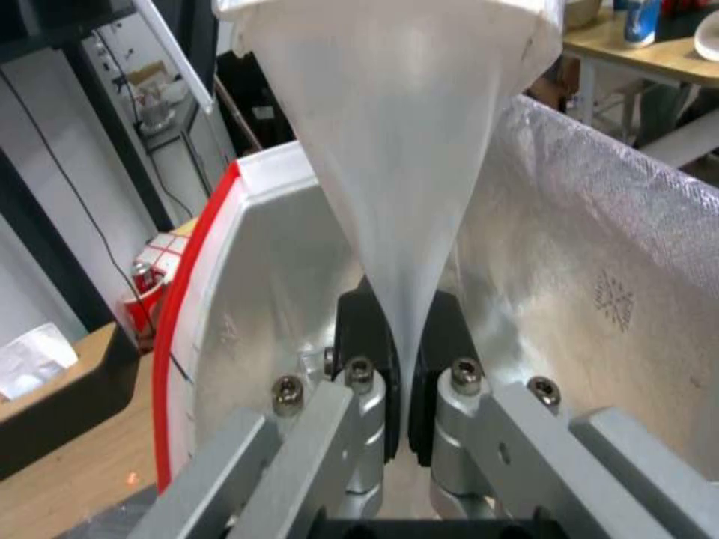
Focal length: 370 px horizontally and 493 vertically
Q1. closer to camera: pixel [108, 462] or pixel [168, 112]?
A1. Pixel [108, 462]

Q2. Tell me the distance from the viewpoint to pixel [115, 279].
A2. 954 mm

Q3. Pick the farther one: pixel [25, 236] or pixel [95, 68].
A3. Pixel [95, 68]

Q4. What depth would a depth sensor at the camera report for pixel [119, 125]?
A4. 1081 mm

Q5. Does the gap between the lens and pixel [141, 301] exceed 2000 mm? (yes/no)
A5. No

Q6. Let me check the distance from pixel [119, 125] to pixel [25, 236].
A6. 506 mm

Q7. distance between pixel [115, 279] and pixel [108, 462]?
A7. 530 mm

